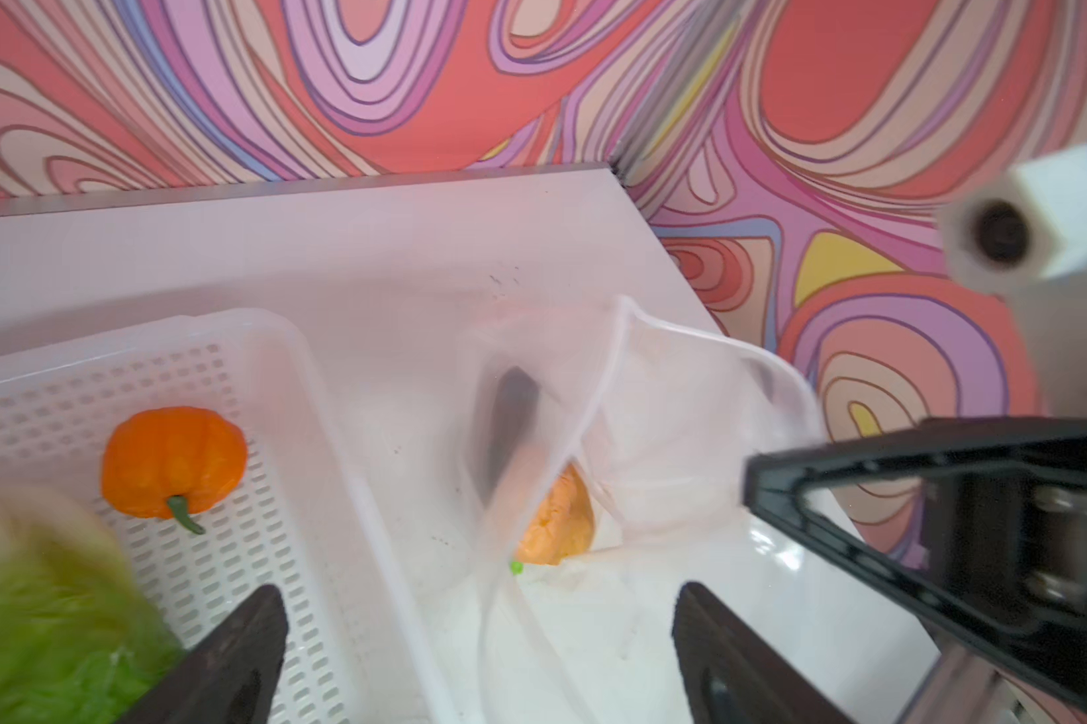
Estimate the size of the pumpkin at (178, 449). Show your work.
Actual size ≈ 7.1 cm
Endpoints: (159, 518), (190, 407)
Apparent size = √((190 − 159)² + (518 − 407)²) = 115 px
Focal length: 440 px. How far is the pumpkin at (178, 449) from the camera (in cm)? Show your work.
Distance = focal length × actual size / apparent size = 440 × 7.1 / 115 = 27.2 cm
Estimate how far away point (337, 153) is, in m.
0.533
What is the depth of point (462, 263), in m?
0.531
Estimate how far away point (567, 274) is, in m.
0.578
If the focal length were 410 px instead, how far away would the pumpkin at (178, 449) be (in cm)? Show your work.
Distance = focal length × actual size / apparent size = 410 × 7.1 / 115 = 25.3 cm
